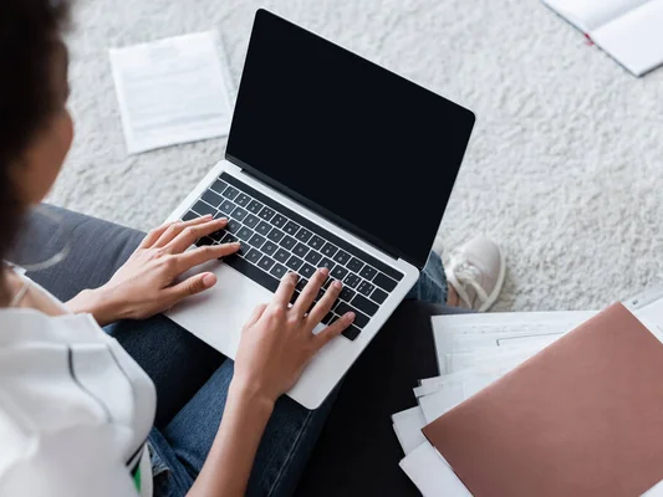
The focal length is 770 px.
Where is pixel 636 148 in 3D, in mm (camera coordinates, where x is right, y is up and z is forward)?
(599, 197, 1514)

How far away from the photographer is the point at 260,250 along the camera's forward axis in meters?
0.98

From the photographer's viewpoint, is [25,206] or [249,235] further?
[249,235]

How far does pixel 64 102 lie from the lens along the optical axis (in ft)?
1.90

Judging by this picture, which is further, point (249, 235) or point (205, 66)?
point (205, 66)

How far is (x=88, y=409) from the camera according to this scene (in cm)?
59

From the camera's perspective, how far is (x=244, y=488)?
2.58 ft

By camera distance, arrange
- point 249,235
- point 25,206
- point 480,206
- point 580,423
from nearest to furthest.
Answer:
point 25,206 < point 580,423 < point 249,235 < point 480,206

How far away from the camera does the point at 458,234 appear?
148 centimetres

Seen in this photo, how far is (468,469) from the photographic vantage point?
831mm

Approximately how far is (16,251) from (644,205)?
3.99ft

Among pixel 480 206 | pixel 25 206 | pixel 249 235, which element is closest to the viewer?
pixel 25 206

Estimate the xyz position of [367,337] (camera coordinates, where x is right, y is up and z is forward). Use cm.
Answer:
(4, -10, 90)

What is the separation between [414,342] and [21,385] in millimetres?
515

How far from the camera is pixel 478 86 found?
1.61 m

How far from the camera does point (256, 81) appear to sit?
0.94m

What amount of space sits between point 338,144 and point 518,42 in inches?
35.0

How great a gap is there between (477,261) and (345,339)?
57 centimetres

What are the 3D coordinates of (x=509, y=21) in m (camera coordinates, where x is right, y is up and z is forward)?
(0.39, 0.50, 1.68)

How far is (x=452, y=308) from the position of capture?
1.00m

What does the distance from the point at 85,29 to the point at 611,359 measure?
141 cm

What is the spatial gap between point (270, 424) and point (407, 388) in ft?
0.57

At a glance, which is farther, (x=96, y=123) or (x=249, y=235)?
(x=96, y=123)
